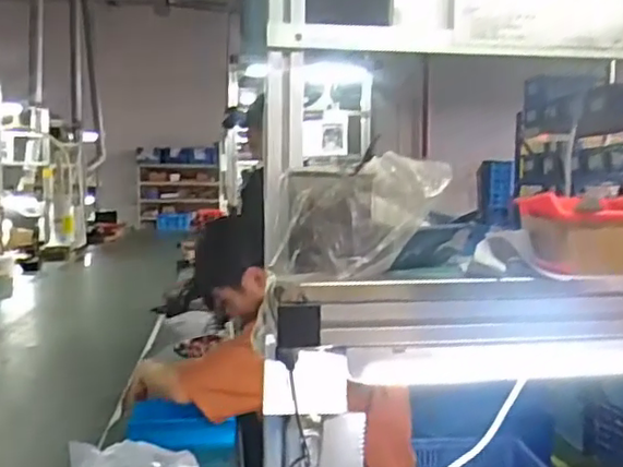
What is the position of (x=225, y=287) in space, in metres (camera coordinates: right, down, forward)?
(-0.182, 0.114, 1.481)

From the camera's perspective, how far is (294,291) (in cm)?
60.1

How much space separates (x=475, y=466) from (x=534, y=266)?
1803mm

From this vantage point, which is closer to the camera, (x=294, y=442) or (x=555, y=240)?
(x=555, y=240)

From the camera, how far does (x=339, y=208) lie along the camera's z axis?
627mm

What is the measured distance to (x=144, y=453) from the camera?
112.9 centimetres

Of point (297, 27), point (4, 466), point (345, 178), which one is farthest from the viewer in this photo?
point (4, 466)

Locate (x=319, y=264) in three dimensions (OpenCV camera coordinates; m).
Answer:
(0.007, 0.028, 0.631)

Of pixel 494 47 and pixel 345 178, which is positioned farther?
pixel 494 47

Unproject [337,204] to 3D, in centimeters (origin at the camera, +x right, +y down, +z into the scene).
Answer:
(2.4, -2.6, 62.4)

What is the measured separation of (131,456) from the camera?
113.6 centimetres

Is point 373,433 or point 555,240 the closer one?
point 555,240

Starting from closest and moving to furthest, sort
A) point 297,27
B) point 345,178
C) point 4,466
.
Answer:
point 345,178 → point 297,27 → point 4,466

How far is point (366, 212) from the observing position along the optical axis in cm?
64.9

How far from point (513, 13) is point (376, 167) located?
247mm

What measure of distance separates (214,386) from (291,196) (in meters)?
0.94

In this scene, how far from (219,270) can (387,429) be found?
0.48 meters

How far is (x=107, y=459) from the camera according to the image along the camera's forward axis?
1.14 metres

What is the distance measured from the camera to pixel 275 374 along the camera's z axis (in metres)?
0.73

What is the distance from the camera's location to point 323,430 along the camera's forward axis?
29.77 inches

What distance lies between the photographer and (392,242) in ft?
2.08

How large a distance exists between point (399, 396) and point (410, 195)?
2.958ft
